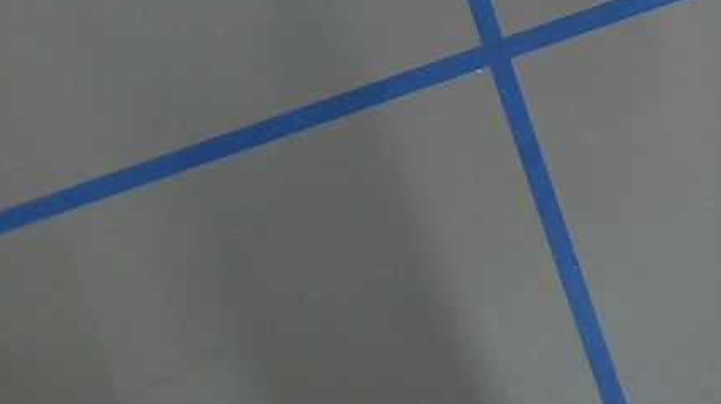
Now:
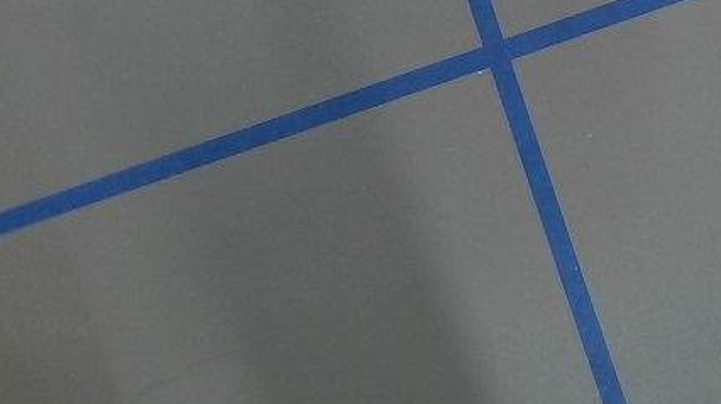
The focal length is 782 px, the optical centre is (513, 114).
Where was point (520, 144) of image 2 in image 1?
[519, 143]
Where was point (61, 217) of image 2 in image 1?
[60, 216]
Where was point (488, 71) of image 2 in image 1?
[487, 70]
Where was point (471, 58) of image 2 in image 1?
[470, 57]
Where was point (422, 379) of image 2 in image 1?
[421, 378]
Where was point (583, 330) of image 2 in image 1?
[582, 329]
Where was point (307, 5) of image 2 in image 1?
[306, 4]
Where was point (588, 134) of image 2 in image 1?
[587, 133]
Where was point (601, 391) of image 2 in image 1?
[601, 390]
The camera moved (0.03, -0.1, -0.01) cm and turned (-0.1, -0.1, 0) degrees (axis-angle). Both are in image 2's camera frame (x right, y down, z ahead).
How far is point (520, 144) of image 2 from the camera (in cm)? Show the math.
Same point in image 1: (519, 143)
Lens distortion: small
Corrected for the turn = (519, 143) rotated by (0.1, 0.1, 0) degrees = (520, 142)
Parallax in y = 142 − 144 = -2 px, too small to triangulate
Depth by eye ≈ 35.0 cm
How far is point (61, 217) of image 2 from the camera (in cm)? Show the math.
Same point in image 1: (60, 216)
Lens distortion: small
Corrected for the turn = (60, 216) rotated by (0.1, 0.1, 0) degrees = (62, 215)
Parallax in y = 215 − 217 = -2 px, too small to triangulate
Depth by eye ≈ 35.7 cm
